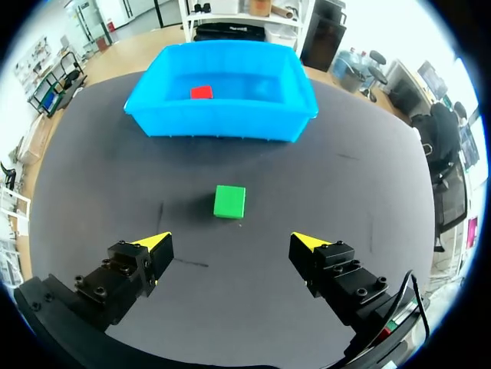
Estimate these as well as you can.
How broad is the small green cube at [229, 196]?
A. 29 millimeters
B. 52 millimeters
A.
In this image, which is closer: the blue plastic box or the red cube at [203, 91]?
A. the blue plastic box
B. the red cube
A.
What distance is the small green cube at [229, 196] from the camera at?
A. 109 millimeters
B. 74 millimeters
C. 162 millimeters
C.
